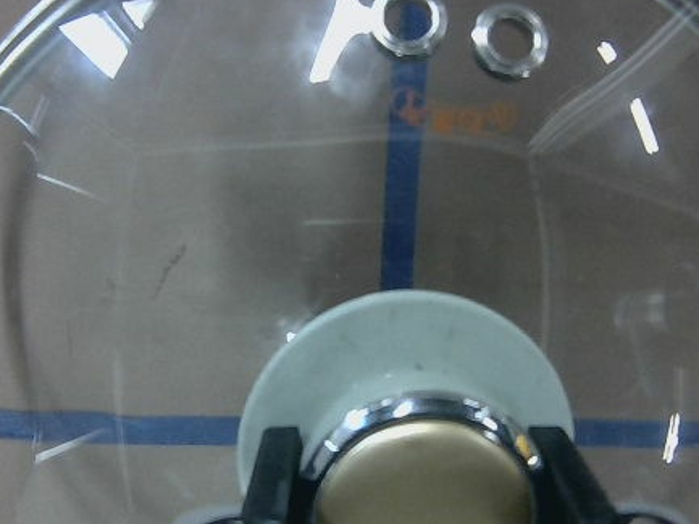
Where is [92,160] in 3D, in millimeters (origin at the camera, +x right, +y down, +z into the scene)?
(-73, -29, 217)

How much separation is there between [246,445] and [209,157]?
98 millimetres

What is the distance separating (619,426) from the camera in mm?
239

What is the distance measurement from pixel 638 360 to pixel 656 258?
0.032 m

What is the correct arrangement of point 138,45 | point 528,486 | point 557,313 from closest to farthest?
point 528,486, point 138,45, point 557,313

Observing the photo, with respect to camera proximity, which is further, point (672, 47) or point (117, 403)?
point (117, 403)

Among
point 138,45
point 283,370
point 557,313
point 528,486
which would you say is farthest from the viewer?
point 557,313

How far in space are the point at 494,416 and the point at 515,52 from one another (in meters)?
0.122

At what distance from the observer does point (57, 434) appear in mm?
238

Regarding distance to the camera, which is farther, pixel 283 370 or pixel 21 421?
pixel 21 421

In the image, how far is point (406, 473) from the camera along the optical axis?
0.414ft

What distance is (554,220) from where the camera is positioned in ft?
0.741

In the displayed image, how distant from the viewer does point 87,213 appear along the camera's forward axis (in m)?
0.222

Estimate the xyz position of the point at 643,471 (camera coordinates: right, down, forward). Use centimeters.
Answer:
(9.5, 6.8, 24.0)

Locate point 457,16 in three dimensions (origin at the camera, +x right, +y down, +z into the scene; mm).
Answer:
(30, -67, 210)

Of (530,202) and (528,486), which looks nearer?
(528,486)

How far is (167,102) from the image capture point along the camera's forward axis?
0.702 feet

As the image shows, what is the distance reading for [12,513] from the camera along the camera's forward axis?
0.241 metres

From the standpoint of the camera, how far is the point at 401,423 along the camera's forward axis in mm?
127

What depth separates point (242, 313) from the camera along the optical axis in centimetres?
23.2

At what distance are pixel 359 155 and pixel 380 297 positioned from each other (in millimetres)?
84

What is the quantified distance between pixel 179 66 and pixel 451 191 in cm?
8.5

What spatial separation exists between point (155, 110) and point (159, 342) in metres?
0.070
